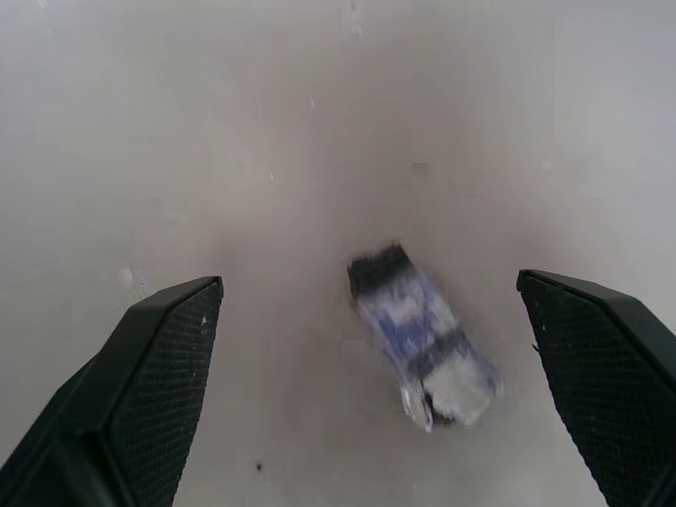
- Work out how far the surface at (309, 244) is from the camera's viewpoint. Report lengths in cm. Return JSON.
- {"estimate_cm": 11.4}
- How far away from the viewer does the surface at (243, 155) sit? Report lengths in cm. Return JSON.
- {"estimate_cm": 12.2}
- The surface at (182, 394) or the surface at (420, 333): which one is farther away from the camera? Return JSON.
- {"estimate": "surface at (420, 333)"}
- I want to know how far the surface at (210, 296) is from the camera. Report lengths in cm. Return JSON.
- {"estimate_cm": 9.2}
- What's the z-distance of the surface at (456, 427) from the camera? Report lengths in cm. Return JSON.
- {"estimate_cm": 9.8}
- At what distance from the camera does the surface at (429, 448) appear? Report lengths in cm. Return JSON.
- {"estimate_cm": 9.7}
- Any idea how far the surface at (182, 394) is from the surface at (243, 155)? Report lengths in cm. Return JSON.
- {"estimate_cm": 7.0}
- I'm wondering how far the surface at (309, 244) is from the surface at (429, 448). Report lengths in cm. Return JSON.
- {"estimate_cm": 5.7}
